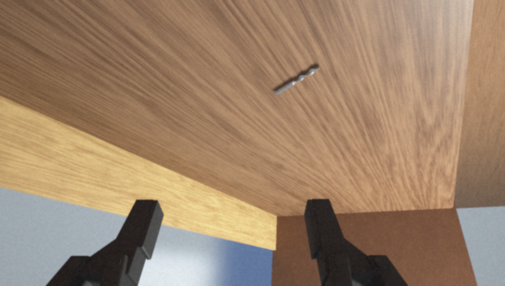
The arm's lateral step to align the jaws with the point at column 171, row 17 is 10.7 cm left.
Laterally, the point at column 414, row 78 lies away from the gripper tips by 28.3 cm right.
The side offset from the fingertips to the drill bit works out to 8.9 cm right.
